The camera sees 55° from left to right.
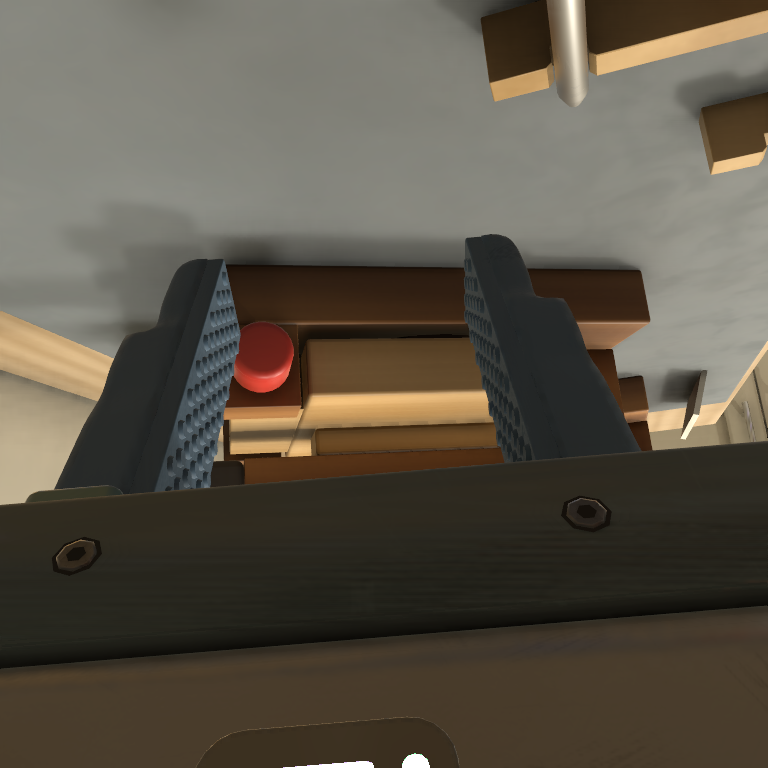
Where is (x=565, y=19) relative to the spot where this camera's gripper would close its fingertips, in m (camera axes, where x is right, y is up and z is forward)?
(0.048, 0.058, -0.002)

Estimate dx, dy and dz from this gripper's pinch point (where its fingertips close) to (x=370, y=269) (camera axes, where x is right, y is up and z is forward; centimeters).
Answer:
(0.2, 2.9, 16.2)

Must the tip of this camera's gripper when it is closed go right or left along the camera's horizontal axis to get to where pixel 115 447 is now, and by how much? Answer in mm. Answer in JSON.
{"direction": "left", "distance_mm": 31}

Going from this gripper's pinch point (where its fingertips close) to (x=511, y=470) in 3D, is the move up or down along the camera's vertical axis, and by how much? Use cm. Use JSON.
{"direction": "down", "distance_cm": 3.1}

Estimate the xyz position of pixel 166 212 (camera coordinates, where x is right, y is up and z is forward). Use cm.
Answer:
(-8.0, 6.3, 26.8)

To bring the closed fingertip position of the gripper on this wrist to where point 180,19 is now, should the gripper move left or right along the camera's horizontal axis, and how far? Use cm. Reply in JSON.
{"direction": "left", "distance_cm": 4.2}

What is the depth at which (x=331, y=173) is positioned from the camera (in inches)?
9.91

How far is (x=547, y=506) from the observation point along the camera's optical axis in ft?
0.240

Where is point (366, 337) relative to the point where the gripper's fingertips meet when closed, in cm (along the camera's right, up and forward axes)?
(0.0, 0.0, 17.1)

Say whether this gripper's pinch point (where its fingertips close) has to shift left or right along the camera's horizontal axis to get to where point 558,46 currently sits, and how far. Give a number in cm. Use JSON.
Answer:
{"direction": "right", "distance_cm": 4.8}

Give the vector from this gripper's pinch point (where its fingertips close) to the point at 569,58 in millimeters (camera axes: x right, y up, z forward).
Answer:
(52, 55, 10)

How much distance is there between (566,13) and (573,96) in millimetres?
30

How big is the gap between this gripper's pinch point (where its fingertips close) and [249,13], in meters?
0.076

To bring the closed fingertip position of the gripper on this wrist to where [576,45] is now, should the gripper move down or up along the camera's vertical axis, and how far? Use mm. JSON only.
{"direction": "up", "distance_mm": 57}

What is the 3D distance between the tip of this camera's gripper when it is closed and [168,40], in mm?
85

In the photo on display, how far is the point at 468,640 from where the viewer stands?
6.1cm

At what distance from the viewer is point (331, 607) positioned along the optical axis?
0.065 metres

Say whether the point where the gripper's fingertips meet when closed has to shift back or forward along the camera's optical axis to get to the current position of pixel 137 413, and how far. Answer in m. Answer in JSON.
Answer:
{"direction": "back", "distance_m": 0.051}
